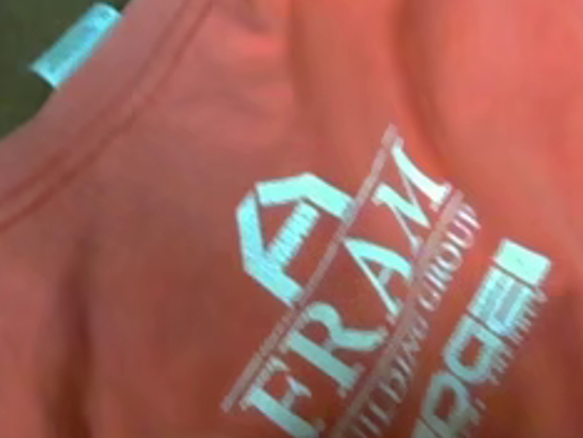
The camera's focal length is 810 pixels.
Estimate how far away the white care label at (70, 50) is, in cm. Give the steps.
Real size ≈ 3.2 cm
Opposite edges: (43, 77), (113, 10)
Size in pixels = √((113 - 43)² + (77 - 10)²) = 97 px
Distance from the camera = focal length × real size / size in pixels = 810 × 3.2 / 97 = 26.7 cm
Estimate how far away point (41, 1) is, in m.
0.260
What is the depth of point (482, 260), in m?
0.240
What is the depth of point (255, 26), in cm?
25.4
